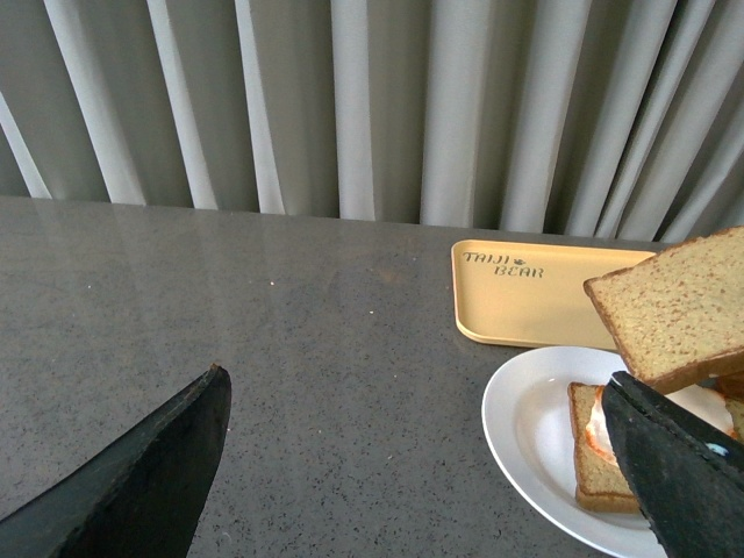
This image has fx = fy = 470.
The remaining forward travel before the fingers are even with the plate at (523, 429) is 192 mm.
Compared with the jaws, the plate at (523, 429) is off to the right.
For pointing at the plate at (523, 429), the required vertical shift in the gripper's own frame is down.
